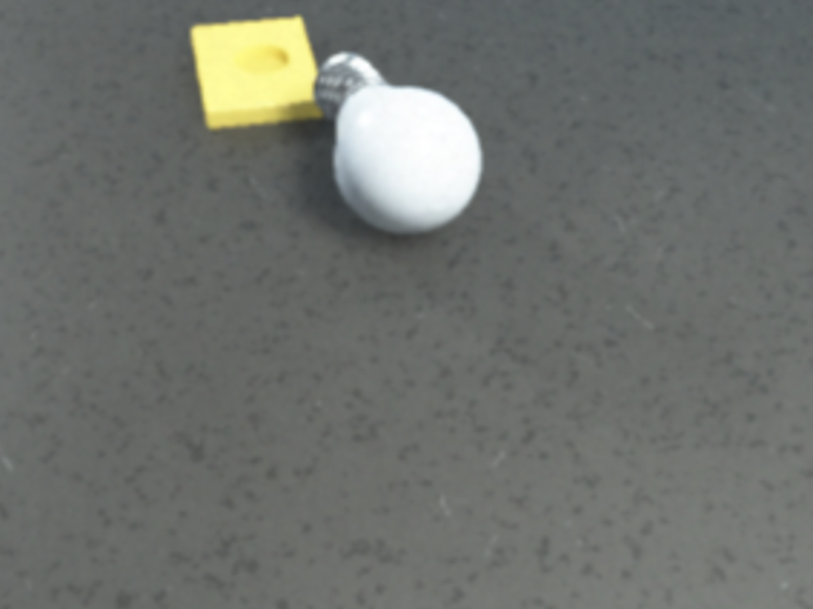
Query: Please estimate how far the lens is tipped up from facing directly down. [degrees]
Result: 48°.
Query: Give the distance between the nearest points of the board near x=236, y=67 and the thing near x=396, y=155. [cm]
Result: 1.7 centimetres.
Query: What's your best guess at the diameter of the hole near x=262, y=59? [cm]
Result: 2.3 centimetres.
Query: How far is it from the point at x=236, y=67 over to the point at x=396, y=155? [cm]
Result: 13.0 centimetres.
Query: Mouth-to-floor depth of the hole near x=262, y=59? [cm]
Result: 0.7 centimetres.
